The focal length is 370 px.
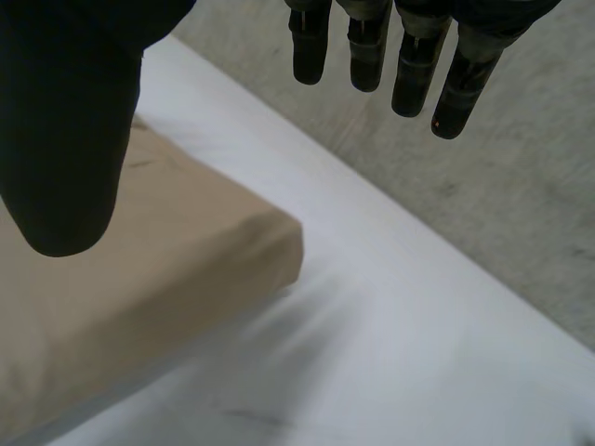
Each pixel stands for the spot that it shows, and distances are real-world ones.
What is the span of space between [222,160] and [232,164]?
1.3 centimetres

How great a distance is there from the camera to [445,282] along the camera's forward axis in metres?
0.444

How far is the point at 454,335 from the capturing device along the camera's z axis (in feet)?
1.176

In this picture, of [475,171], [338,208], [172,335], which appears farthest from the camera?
[475,171]

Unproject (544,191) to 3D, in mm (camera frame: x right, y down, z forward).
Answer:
(371, -42, 539)

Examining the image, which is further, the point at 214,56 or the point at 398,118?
the point at 214,56

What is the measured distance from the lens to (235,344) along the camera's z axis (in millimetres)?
230

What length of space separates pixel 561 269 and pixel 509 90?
0.280 m

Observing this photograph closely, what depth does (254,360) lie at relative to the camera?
0.747ft

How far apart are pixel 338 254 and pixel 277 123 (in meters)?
0.324

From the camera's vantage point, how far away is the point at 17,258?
0.200 meters

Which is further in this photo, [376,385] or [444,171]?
[444,171]

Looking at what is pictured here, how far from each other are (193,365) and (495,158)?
54.3 cm

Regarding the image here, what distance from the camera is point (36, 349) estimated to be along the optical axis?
17.0 centimetres

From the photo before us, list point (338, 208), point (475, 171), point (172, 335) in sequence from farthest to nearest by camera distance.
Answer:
point (475, 171)
point (338, 208)
point (172, 335)

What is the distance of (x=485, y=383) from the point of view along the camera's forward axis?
12.65 inches

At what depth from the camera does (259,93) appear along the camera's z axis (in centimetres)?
76.3

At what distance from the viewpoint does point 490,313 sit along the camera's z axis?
43.5 centimetres

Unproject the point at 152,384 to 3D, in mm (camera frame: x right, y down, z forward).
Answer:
(-73, 85, 187)

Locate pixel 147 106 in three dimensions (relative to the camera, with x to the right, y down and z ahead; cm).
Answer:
(-17.4, -13.5, 43.1)

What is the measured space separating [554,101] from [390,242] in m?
0.318

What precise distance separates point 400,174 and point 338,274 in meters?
0.360

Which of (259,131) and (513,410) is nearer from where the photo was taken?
(513,410)
